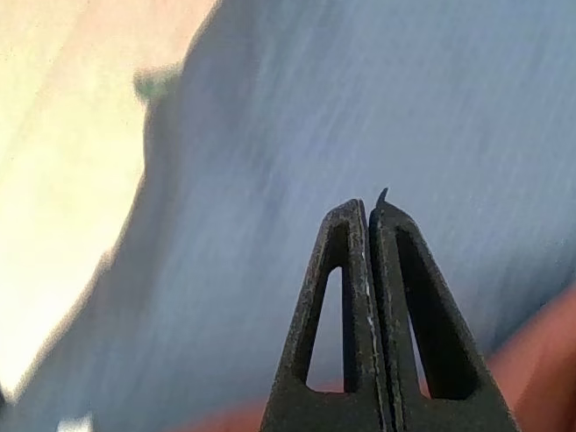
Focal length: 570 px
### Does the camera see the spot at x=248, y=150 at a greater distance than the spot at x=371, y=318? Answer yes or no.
Yes

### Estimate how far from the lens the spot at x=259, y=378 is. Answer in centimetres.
Around 21.5cm.

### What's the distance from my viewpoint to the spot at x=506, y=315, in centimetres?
About 22.7cm from the camera.

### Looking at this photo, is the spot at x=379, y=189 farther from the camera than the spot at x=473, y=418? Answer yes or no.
Yes

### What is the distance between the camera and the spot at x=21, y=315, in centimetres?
Roughly 76.8cm.

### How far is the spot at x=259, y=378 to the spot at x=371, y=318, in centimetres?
I'd say 13.2cm.

